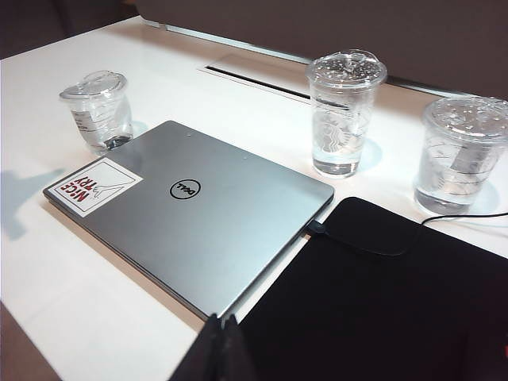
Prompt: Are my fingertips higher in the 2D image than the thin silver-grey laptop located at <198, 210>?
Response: no

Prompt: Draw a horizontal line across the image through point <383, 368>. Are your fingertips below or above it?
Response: above

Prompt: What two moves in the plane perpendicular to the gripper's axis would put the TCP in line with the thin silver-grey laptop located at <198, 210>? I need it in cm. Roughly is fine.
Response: left by 7 cm and down by 17 cm

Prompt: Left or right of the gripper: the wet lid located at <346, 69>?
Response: right

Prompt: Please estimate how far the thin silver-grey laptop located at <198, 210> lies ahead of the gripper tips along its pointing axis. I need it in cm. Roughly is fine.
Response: 30 cm

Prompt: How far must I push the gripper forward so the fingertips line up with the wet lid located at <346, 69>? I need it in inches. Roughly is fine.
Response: 15 in

